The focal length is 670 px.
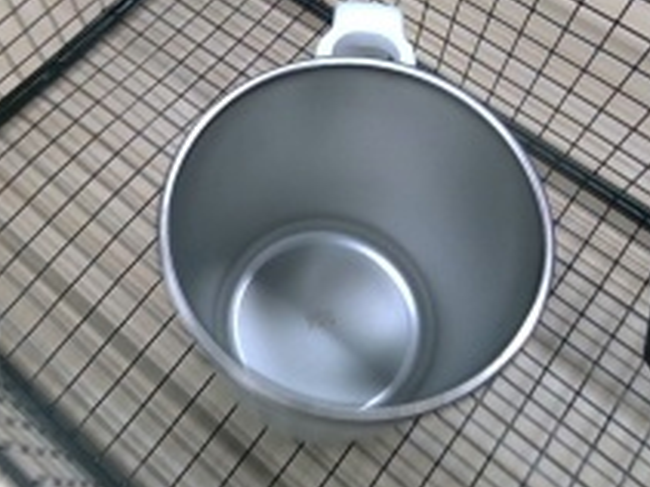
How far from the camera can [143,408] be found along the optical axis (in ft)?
0.78

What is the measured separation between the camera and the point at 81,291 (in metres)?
0.25

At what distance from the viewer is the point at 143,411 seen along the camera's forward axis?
23.8 cm

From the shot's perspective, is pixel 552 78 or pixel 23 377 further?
pixel 552 78

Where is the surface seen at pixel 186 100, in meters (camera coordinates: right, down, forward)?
(-0.061, -0.063, 0.288)

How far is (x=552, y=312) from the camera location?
0.26 metres

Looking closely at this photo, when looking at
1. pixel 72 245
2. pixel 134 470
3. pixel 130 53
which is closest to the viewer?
pixel 134 470

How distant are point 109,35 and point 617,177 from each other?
0.23 m

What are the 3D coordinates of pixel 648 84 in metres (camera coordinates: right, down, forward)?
(0.140, -0.070, 0.302)

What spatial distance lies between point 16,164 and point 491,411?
21.2 cm

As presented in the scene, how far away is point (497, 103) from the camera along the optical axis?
0.30 meters

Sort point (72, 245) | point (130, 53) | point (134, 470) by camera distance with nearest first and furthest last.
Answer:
point (134, 470)
point (72, 245)
point (130, 53)

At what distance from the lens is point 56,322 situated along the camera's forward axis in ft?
0.81

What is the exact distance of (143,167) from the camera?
0.902ft

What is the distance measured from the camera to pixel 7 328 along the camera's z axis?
0.25 m

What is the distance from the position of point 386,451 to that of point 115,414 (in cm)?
9.6

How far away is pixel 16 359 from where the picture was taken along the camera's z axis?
24.2 cm

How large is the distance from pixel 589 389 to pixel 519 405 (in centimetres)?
2.7

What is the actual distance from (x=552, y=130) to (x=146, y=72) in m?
0.18

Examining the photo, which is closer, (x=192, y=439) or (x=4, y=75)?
(x=192, y=439)

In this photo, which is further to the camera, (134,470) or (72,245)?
(72,245)

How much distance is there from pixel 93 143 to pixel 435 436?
0.18 m

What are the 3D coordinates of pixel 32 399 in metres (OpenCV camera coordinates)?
(-0.106, 0.056, 0.237)
